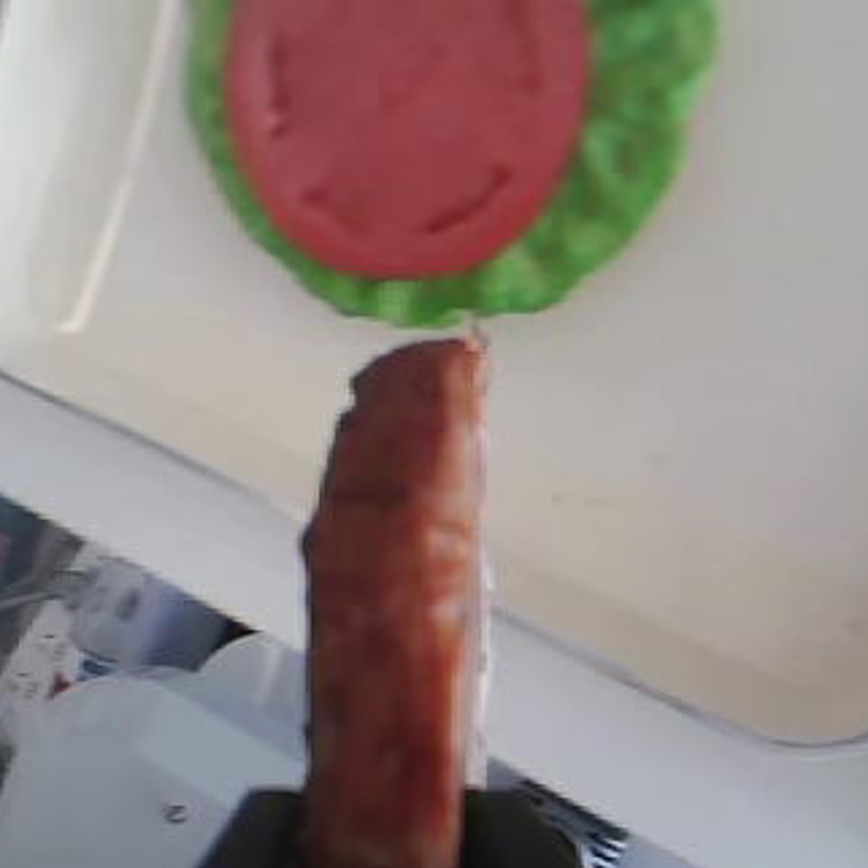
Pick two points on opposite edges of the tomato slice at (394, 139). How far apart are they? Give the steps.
Actual size ≈ 7.6 cm
Edge pixels: (233, 139), (577, 139)
Size in the image = 577 - 233 = 344 px
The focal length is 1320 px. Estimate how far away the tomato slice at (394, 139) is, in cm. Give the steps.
Distance from the camera = focal length * actual size / size in the image = 1320 * 7.6 / 344 = 29.2 cm
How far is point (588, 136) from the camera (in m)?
0.272
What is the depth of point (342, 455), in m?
0.108
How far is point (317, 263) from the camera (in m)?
0.291
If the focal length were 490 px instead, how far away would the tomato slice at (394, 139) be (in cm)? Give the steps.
Distance from the camera = focal length * actual size / size in the image = 490 * 7.6 / 344 = 10.8 cm
